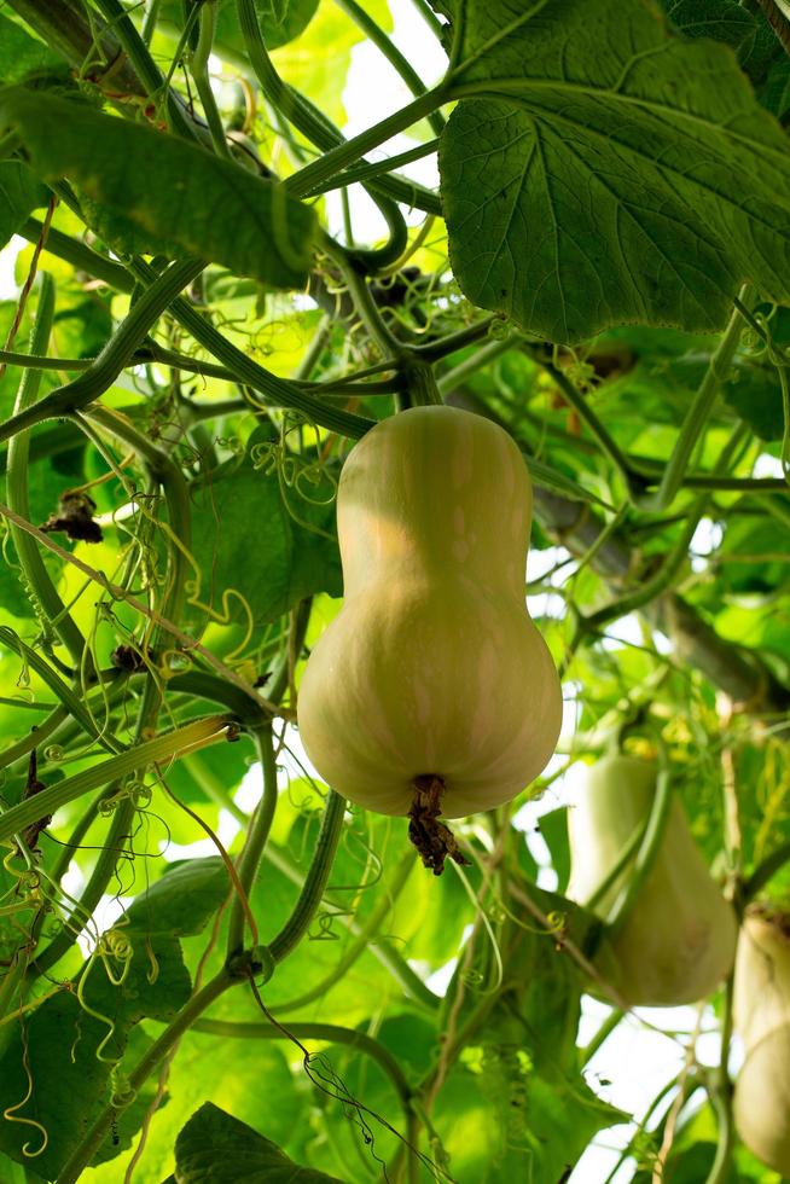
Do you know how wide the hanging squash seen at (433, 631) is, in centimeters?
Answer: 10.4 cm
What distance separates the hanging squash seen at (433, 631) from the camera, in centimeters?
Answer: 92.6 cm
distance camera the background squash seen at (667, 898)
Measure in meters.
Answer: 1.449 m
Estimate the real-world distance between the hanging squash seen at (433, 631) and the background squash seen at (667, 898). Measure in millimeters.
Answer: 596 mm
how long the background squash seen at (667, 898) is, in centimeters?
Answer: 19.6 cm
